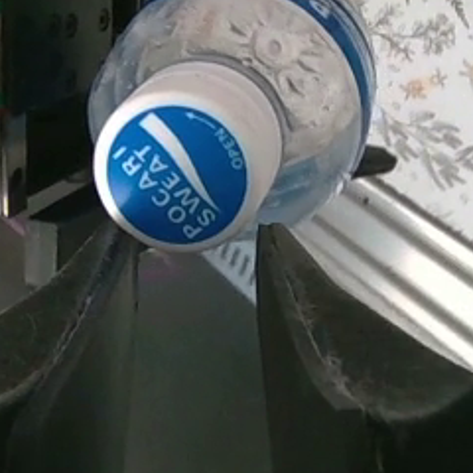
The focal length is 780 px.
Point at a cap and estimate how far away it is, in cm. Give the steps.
Location: (188, 154)
Edges: (123, 227), (261, 89)
Span in the image = sqrt((261 - 123)**2 + (227 - 89)**2) = 195 px
Actual span ~ 3.5 cm
Distance = focal length * actual span / span in the image = 780 * 3.5 / 195 = 14.0 cm
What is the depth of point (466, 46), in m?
0.444
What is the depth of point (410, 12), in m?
0.470
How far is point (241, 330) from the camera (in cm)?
58.3
